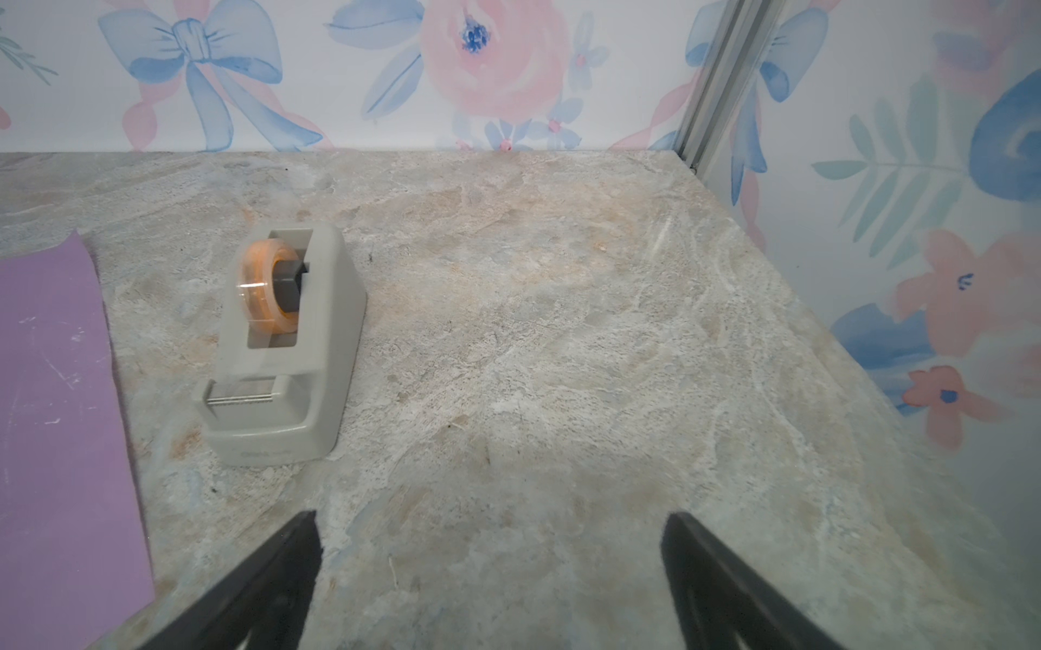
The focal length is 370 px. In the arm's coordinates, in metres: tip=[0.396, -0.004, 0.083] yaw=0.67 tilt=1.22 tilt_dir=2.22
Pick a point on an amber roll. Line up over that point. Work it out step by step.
Amber roll: pixel (256, 293)
Spot straight below the gripper: (481, 590)
Error right in the picture ≈ -0.105 m
Error up in the picture ≈ 0.099 m
Picture right, in the arm's axes = (cos(yaw), sin(yaw)) = (cos(0.67), sin(0.67)) = (0.784, 0.621)
Picture up, in the arm's axes = (-sin(yaw), cos(yaw)) = (-0.621, 0.784)
Move = error right × picture right + error up × picture up = -0.105 × (0.784, 0.621) + 0.099 × (-0.621, 0.784) = (-0.144, 0.012) m
Target = tip + move = (0.396, -0.004) + (-0.144, 0.012) = (0.252, 0.008) m
Length of the move = √((-0.144)² + 0.012²) = 0.144 m
Lined up before moving (within 0.02 m)? 0.144 ≥ 0.02, so no
